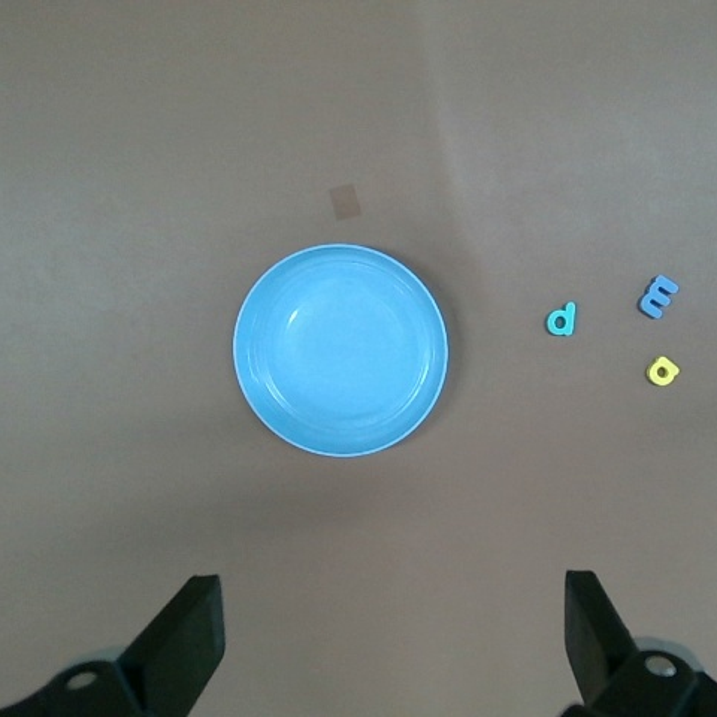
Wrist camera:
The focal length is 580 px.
<question>Across, is the blue plate near <341, 344> bigger than 39 centimetres?
Options: No | Yes</question>
<answer>No</answer>
